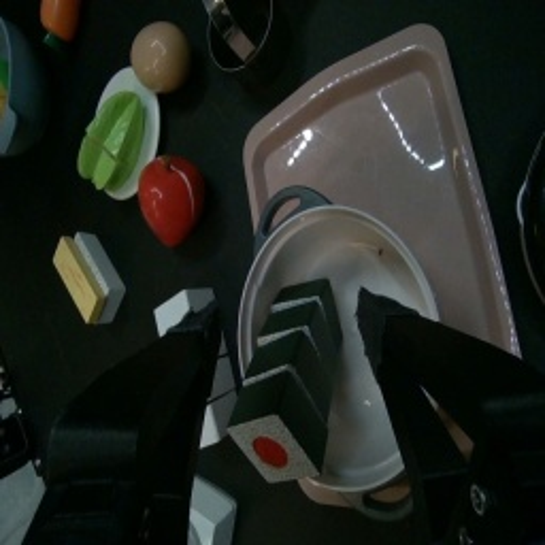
Q1. Need depth of the white plate @ x=150, y=122 from the camera.
a: 11 centimetres b: 33 centimetres c: 19 centimetres
A1. b: 33 centimetres

Q2. Work out how far the pink tray @ x=405, y=128 is from the yellow block @ x=86, y=273.
a: 5 centimetres b: 31 centimetres c: 9 centimetres d: 17 centimetres
A2. b: 31 centimetres

Q3. What is the Euclidean distance between the white plate @ x=150, y=122 and the red fruit @ x=171, y=199?
a: 6 centimetres b: 9 centimetres c: 2 centimetres d: 3 centimetres
A3. b: 9 centimetres

Q4. Tell me which of the brown egg @ x=158, y=52 and pixel x=441, y=30 is more distant from the lens.
a: pixel x=441, y=30 b: the brown egg @ x=158, y=52
A4. b: the brown egg @ x=158, y=52

Q5. what is distance between pixel x=482, y=260 and the brown egg @ x=158, y=52
a: 41 centimetres b: 60 centimetres c: 27 centimetres d: 90 centimetres
A5. c: 27 centimetres

Q6. Estimate the distance from the camera to the yellow block @ x=86, y=273.
a: 34 centimetres b: 59 centimetres c: 103 centimetres d: 179 centimetres
A6. a: 34 centimetres

Q7. Which of these is closer to the viewer: the red fruit @ x=171, y=199 or the pink tray @ x=405, y=128?
a: the pink tray b: the red fruit
A7. a: the pink tray

Q8. So how far away from us is pixel x=299, y=150 in this picture?
a: 26 centimetres b: 7 centimetres c: 13 centimetres
A8. a: 26 centimetres

